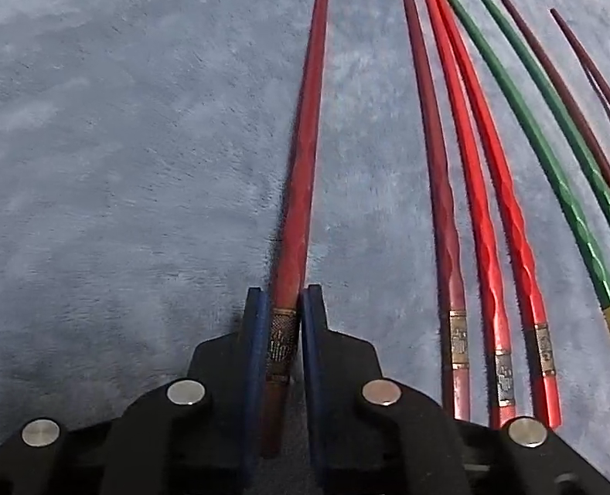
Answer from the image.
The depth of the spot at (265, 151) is 16.6 centimeters.
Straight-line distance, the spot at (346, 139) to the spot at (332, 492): 13.4 centimeters.
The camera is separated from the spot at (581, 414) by 15.5 centimeters.
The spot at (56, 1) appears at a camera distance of 17.1 centimeters.
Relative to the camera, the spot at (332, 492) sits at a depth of 6.9 centimeters.
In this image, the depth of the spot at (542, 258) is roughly 17.7 centimeters.
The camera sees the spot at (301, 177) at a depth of 16.3 centimeters.
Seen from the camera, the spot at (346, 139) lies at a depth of 17.7 centimeters.
